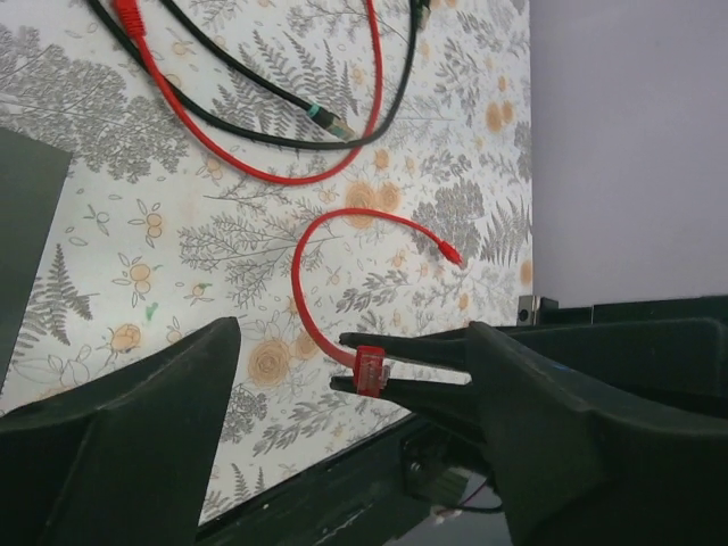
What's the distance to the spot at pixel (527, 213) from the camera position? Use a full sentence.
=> The z-distance from the camera to the spot at pixel (527, 213) is 679 mm.
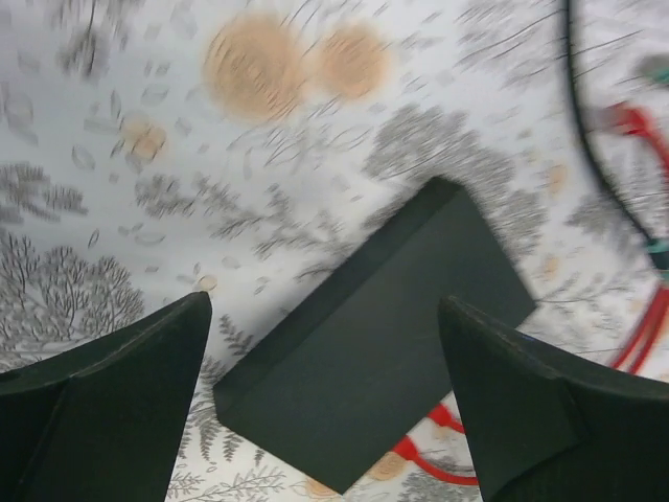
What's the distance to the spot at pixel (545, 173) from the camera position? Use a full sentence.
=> The z-distance from the camera to the spot at pixel (545, 173) is 233 mm.
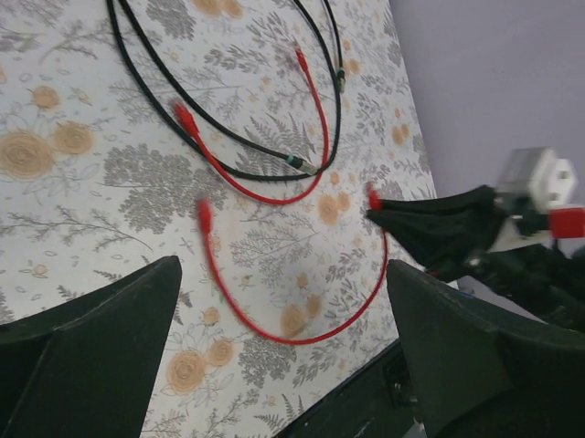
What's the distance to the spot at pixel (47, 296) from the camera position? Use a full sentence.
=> The z-distance from the camera to the spot at pixel (47, 296) is 281 mm.
